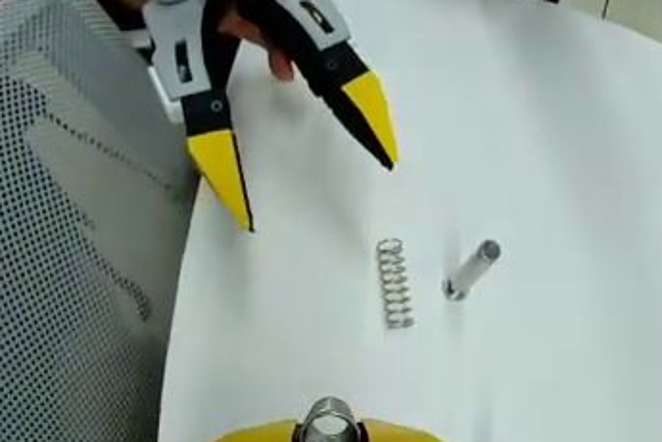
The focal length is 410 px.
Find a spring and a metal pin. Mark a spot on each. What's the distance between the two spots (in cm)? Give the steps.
Spring: pixel (390, 258), depth ~ 24.5 cm
Metal pin: pixel (472, 271), depth ~ 19.9 cm
Difference in the image plane ~ 3.6 cm
Depth difference = 24.5 - 19.9 = 4.6 cm
Distance = sqrt(difference in the image plane**2 + depth difference**2) = sqrt(3.6**2 + 4.6**2) = 5.8 cm
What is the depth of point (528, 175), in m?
0.274
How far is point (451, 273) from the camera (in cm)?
24.0
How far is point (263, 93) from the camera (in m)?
0.312
